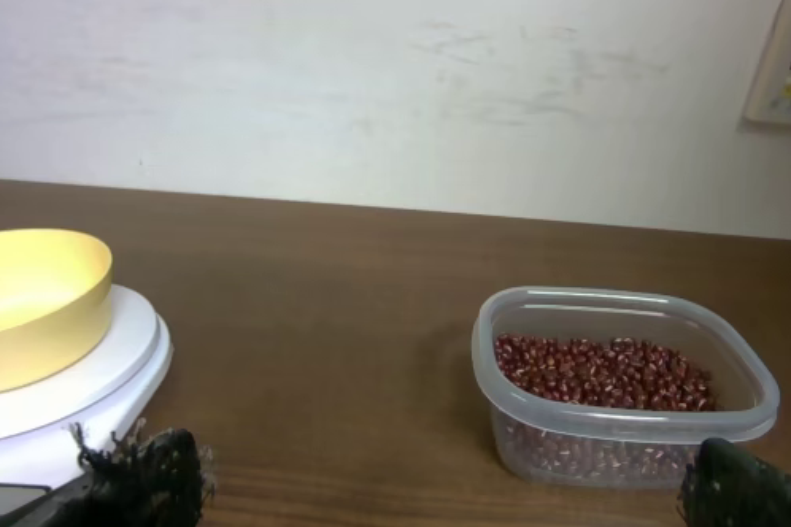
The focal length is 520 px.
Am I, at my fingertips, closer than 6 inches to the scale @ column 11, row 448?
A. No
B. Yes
A.
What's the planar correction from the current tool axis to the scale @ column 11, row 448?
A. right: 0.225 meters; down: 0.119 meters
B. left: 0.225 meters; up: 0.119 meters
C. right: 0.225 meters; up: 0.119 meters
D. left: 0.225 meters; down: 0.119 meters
D.
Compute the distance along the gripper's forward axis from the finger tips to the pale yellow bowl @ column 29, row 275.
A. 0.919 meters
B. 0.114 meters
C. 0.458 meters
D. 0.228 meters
D.
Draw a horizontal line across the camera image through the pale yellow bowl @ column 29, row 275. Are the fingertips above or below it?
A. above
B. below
B.
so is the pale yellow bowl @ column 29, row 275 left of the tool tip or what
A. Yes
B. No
A.
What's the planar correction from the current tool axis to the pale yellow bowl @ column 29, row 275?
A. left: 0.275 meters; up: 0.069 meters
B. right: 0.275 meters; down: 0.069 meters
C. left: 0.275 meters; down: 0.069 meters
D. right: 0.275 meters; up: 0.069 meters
C.
